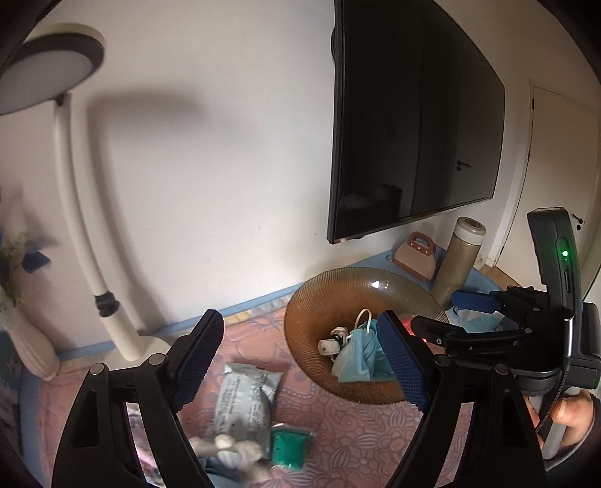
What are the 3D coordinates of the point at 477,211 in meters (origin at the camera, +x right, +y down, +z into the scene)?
(1.010, -0.218, 0.993)

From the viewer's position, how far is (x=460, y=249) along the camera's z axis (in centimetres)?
37.2

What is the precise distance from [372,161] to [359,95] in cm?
10.3

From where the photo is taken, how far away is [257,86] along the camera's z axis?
27.6 cm

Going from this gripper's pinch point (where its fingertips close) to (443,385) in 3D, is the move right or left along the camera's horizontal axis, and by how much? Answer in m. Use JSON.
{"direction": "right", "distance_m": 0.048}

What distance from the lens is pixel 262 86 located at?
27.9cm

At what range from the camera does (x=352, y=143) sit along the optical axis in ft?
0.942

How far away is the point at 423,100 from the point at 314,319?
1.473ft

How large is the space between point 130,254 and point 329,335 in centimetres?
36.0

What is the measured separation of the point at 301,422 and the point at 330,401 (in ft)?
0.173

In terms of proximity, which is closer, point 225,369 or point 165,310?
point 225,369

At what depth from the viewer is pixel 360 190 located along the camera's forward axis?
33.4 centimetres

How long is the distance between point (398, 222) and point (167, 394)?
17.58 inches

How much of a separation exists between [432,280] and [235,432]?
53.7cm

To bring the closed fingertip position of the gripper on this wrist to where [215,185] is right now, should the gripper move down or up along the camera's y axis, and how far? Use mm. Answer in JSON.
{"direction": "up", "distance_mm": 133}

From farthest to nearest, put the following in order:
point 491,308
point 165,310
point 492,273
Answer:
1. point 492,273
2. point 165,310
3. point 491,308

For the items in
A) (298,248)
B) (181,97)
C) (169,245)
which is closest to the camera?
(181,97)

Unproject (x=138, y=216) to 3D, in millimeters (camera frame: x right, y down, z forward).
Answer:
(-236, -51, 281)

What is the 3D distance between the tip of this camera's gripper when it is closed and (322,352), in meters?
0.238

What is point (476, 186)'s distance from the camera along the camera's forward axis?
588mm

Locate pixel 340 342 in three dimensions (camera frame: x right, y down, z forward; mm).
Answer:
(67, 145, 341)

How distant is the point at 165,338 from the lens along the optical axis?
35.7 centimetres

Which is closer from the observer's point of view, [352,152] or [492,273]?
[352,152]

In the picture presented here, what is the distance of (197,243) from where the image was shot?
1.159 ft

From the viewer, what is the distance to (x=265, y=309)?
1.441 ft

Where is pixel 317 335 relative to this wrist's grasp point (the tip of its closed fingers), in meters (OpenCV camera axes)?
(0.033, 0.109, 0.245)
